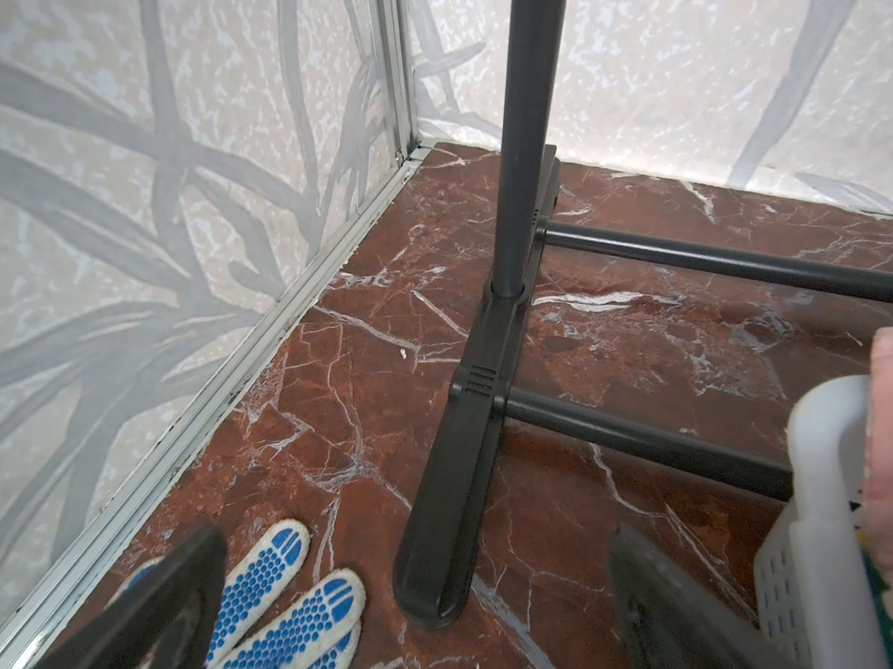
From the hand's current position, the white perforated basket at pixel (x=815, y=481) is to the right.
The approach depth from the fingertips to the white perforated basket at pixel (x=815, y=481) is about 1.1 in.
